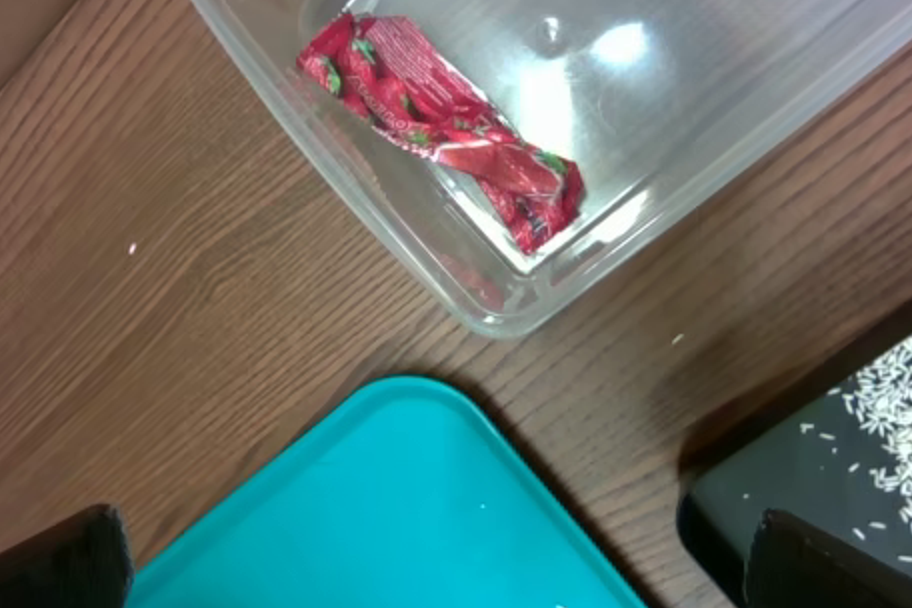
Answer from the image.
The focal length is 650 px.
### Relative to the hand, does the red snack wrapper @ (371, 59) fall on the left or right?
left

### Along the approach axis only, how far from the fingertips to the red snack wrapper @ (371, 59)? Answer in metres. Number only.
0.220

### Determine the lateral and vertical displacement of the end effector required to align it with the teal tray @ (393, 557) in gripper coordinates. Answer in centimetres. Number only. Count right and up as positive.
(-2.4, -20.0)

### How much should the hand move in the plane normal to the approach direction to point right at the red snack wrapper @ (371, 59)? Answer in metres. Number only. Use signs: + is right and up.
(-0.028, 0.053)

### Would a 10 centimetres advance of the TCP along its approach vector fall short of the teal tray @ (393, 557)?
yes

